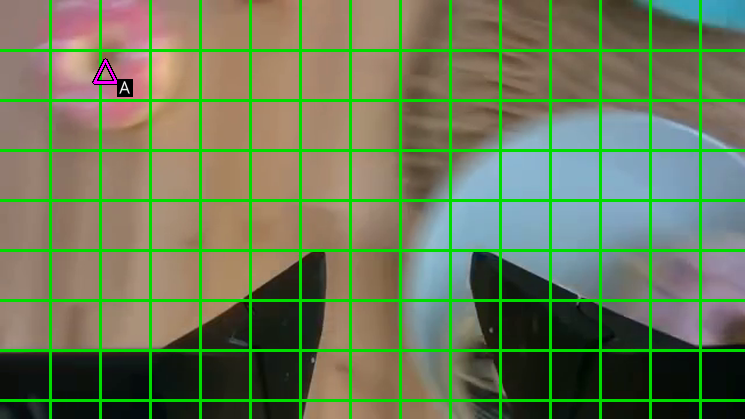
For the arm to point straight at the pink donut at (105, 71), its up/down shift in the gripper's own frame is 0.053 m up.
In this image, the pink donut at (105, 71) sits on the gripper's left.
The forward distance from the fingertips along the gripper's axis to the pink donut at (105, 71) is 0.166 m.
